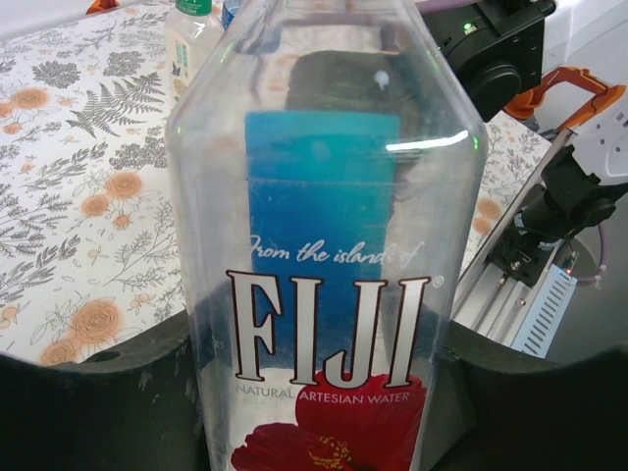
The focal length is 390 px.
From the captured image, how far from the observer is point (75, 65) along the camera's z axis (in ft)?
1.828

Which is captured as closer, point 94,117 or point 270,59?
point 270,59

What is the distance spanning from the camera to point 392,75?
0.200ft

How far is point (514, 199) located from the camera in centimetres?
60.0

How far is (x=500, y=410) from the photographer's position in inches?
2.01

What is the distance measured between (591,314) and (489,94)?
0.421 meters

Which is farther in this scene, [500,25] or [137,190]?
[137,190]

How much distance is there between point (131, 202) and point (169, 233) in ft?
0.204

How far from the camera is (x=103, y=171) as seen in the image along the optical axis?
470 millimetres

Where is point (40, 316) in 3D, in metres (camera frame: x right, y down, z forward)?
(-0.260, 0.077, 0.367)

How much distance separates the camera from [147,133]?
0.516 m

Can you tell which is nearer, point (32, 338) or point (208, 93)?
point (208, 93)

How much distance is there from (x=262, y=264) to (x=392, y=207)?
0.022 metres

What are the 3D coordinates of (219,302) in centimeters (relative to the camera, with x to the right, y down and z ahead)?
(-1.6, 1.1, 6.6)

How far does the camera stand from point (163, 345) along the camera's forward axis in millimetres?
82

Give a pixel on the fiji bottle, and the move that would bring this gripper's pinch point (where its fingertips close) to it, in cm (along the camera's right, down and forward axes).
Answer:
(324,246), offset (0.1, -1.7, -9.0)

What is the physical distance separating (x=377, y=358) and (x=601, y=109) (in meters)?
0.842

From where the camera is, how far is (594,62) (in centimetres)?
65.3
